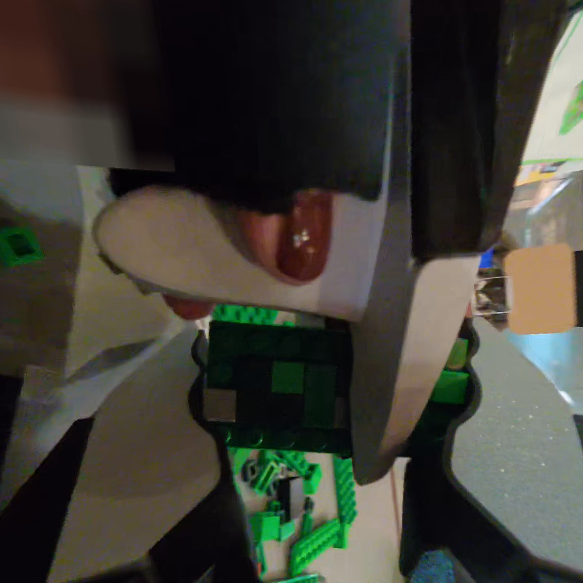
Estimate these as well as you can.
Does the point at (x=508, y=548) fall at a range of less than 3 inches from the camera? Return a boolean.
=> true
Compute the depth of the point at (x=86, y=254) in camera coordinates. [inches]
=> 4.8 inches
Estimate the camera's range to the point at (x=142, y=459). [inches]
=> 3.0 inches
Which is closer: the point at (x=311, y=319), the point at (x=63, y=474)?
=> the point at (x=63, y=474)
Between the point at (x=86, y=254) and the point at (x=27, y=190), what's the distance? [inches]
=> 0.8 inches
